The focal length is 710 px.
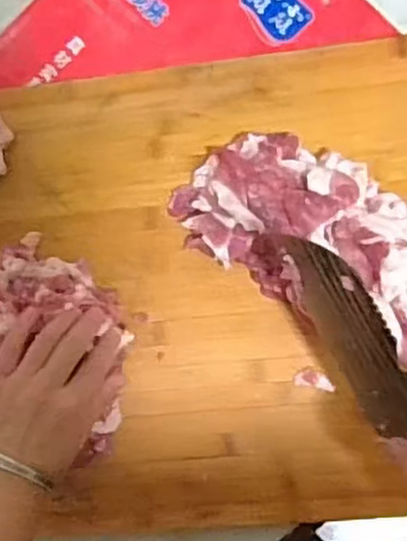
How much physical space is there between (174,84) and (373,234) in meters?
0.198

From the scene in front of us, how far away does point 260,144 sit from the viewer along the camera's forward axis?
0.560 meters

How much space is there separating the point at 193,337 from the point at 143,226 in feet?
0.322

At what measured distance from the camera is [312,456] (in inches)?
21.28

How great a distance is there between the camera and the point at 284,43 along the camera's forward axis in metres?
0.611

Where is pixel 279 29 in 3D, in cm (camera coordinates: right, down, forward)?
(6.1, -19.6, 61.4)

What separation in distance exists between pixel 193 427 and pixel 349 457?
4.80 inches

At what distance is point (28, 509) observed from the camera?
0.436 meters

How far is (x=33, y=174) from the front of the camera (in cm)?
58.3

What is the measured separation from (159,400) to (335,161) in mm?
228

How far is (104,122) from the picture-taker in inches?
22.97

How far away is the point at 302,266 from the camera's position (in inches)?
18.20

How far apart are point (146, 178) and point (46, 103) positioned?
10.5 cm

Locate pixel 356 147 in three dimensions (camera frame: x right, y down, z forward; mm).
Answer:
(119, -94, 576)

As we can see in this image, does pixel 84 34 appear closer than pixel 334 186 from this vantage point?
No

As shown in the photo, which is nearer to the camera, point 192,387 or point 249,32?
point 192,387

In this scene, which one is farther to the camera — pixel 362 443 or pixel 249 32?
pixel 249 32

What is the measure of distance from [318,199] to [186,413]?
0.629 feet

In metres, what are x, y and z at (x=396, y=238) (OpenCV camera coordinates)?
(0.140, -0.022, 0.532)

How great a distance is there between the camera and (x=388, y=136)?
0.576 meters

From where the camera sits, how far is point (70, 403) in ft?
1.544
